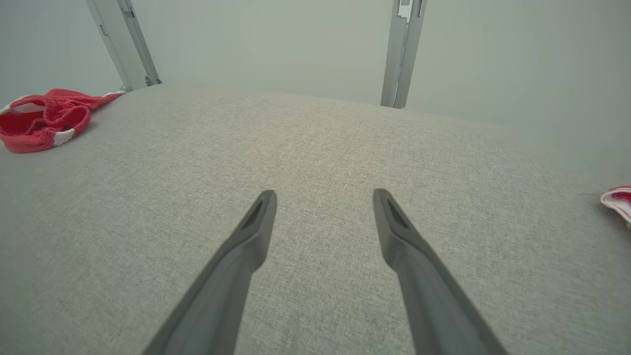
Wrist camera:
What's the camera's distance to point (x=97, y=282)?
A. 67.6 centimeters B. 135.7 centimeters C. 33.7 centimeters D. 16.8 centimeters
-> D. 16.8 centimeters
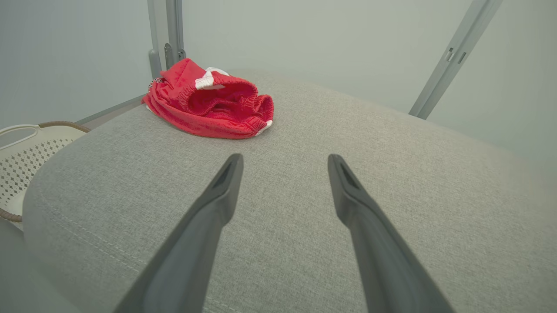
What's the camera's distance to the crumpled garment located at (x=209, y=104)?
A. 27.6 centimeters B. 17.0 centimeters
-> A. 27.6 centimeters
